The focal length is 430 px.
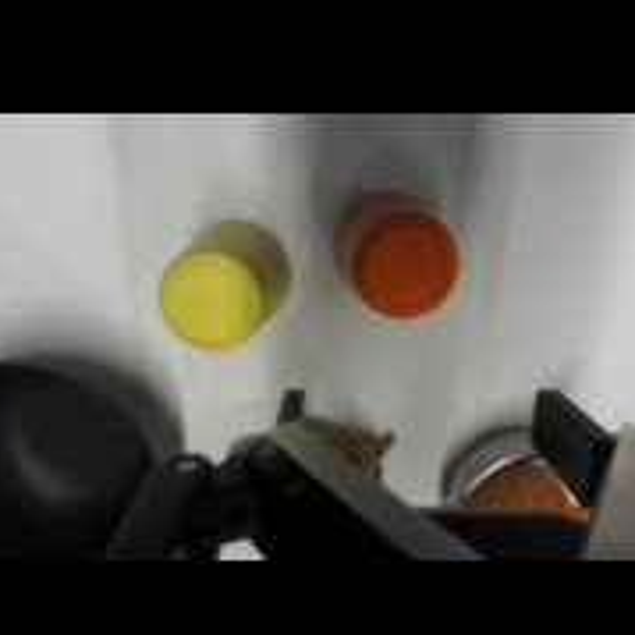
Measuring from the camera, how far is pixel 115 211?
306mm

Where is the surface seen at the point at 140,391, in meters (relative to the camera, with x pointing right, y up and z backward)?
(-0.139, -0.059, -0.341)

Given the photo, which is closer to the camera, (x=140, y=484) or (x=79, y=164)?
(x=79, y=164)

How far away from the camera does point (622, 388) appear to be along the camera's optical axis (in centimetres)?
33.1

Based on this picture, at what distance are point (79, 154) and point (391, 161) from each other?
20.7cm

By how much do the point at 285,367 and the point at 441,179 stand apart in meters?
0.176

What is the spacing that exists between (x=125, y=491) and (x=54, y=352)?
12.5cm

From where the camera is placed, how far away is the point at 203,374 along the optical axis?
33.6cm

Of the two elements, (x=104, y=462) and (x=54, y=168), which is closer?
(x=54, y=168)

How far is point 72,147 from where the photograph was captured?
0.971 feet

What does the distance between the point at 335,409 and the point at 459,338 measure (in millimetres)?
112

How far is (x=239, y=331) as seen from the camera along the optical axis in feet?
0.805

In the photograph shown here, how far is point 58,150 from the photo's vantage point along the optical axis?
0.297 metres

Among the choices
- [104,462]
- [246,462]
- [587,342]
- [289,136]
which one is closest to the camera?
[246,462]

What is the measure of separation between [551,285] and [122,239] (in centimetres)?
31.1

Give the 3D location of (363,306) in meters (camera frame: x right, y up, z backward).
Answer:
(0.034, 0.008, -0.319)

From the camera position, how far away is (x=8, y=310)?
326 millimetres

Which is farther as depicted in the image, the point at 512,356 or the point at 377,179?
the point at 512,356

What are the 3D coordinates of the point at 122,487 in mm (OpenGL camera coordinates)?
(-162, -142, -355)

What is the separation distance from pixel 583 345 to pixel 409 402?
5.54 inches

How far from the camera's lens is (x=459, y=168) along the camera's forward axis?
0.293 meters

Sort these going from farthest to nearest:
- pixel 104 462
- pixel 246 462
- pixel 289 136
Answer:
pixel 104 462 → pixel 289 136 → pixel 246 462

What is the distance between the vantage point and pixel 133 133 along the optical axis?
293 millimetres
